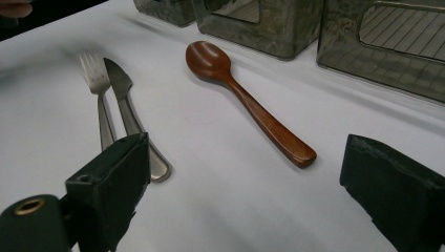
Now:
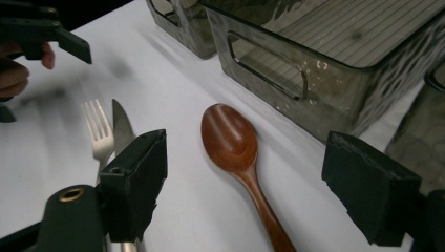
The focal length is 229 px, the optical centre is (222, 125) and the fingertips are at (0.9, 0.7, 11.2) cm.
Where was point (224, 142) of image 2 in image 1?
[204, 61]
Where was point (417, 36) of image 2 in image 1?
out of view
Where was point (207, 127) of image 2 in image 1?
[190, 56]
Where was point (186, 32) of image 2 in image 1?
[167, 3]
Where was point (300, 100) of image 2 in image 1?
[257, 24]
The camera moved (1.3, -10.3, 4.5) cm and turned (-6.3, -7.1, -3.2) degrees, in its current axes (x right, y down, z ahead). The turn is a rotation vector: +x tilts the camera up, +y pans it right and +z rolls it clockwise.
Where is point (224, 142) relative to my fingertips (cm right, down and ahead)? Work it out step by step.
Match in image 1: (204, 61)
Lens distortion: small
With the camera's turn undone = (204, 61) rotated by (6.3, 7.1, 3.2) degrees = (237, 33)
Shift in y = 33 − 142 = -109 px
Pixels from centre = 33 − 125 = -92 px
Depth = (focal length × move down − pixels from centre × move ahead) / shift = (229 × (-10.3) − (-92) × 4.5) / (-109) = (-2358.7 − (-414)) / (-109) = -1944.7 / (-109) = 17.8 cm
Right of the camera = (x − centre x) × depth / focal length = (224 − 222) × 17.8 / 229 = 0.2 cm
Down from the camera = (y − centre y) × depth / focal length = (142 − 125) × 17.8 / 229 = 1.3 cm
Offset = (right, down, depth) − fingertips = (0.2, 1.3, 17.8) − (0.9, 0.7, 11.2) = (-0.7, 0.6, 6.6) cm
Between the fingers? no
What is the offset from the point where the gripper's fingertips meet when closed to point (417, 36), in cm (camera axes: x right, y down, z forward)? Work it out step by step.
Match in image 1: out of view, so can't triangulate
Depth ≈ 11.5 cm
Right of the camera = (x − centre x) × depth / focal length = (417 − 222) × 11.5 / 229 = 9.8 cm
Down from the camera = (y − centre y) × depth / focal length = (36 − 125) × 11.5 / 229 = -4.5 cm
Offset = (right, down, depth) − fingertips = (9.8, -4.5, 11.5) − (0.9, 0.7, 11.2) = (8.9, -5.2, 0.3) cm
Between the fingers? no
